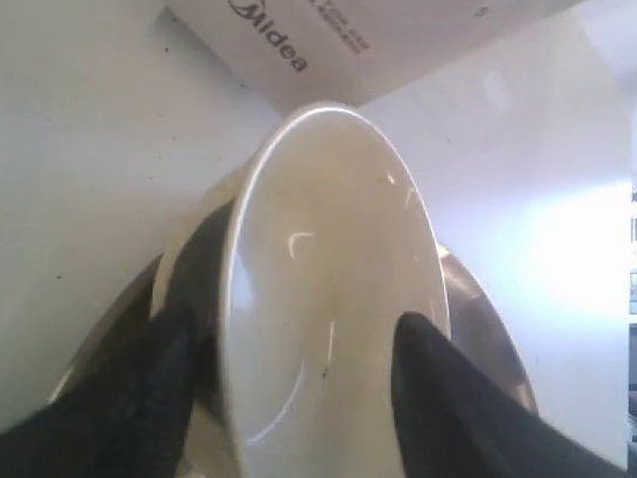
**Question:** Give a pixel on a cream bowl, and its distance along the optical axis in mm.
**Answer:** (324,295), 210 millimetres

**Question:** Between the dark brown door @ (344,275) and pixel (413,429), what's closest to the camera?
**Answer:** No dark brown door in view, so I can't say.

